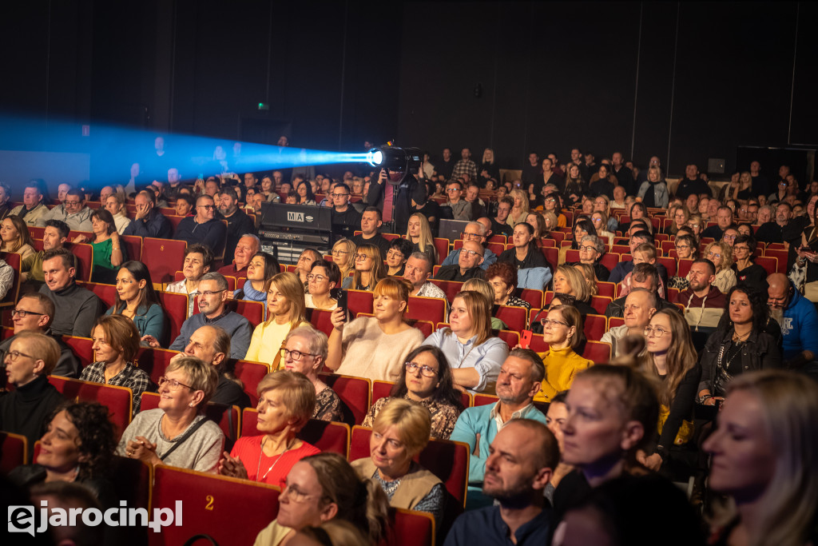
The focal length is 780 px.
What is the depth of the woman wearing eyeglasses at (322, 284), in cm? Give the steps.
Edges: (323, 260), (323, 309)
Physical span ≈ 28.4 cm
Span in pixels = 309 − 260 = 49 px
Distance = focal length × physical span / span in pixels = 780 × 28.4 / 49 = 452.1 cm
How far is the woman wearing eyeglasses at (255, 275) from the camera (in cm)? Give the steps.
Edges: (267, 253), (248, 300)
Physical span ≈ 31.1 cm
Span in pixels = √((267 − 248)² + (300 − 253)²) = 51 px
Distance = focal length × physical span / span in pixels = 780 × 31.1 / 51 = 475.6 cm
